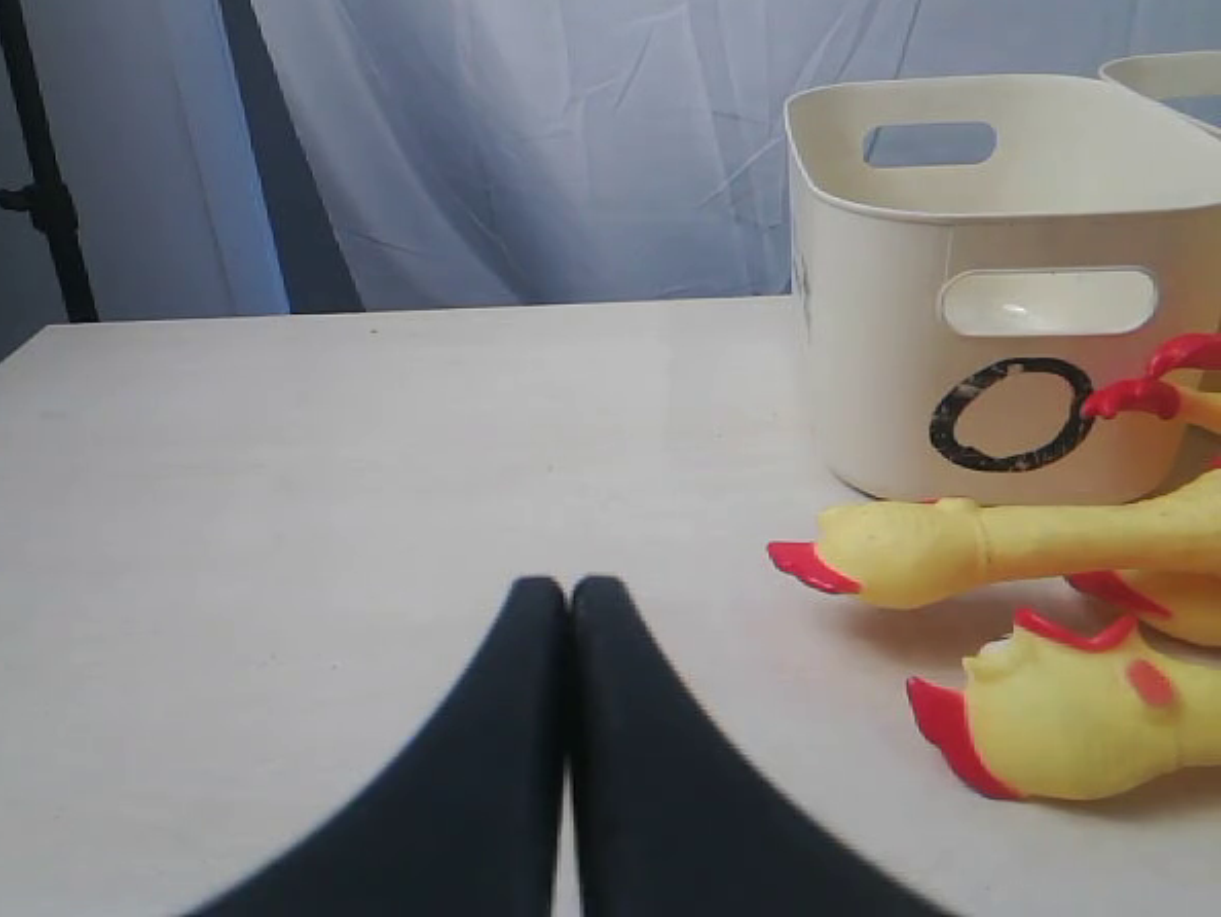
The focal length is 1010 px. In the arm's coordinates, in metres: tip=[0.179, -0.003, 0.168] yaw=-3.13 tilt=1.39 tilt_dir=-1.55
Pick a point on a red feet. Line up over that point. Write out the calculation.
Red feet: pixel (794, 558)
Spot straight below the gripper: below the image
Error right in the image ≈ 0.078 m
Error up in the image ≈ 0.207 m
Image right, in the arm's axes = (cos(yaw), sin(yaw)) = (cos(-3.13), sin(-3.13)) = (-1.000, -0.012)
Image up, in the arm's axes = (-sin(yaw), cos(yaw)) = (0.012, -1.000)
Move = error right * image right + error up * image up = 0.078 * (-1.000, -0.012) + 0.207 * (0.012, -1.000) = (-0.076, -0.208) m
Target = tip + move = (0.179, -0.003) + (-0.076, -0.208) = (0.103, -0.211) m
Length of the move = sqrt((-0.076)^2 + (-0.208)^2) = 0.221 m
Lined up before moving (within 0.02 m)? 0.221 >= 0.02, so no
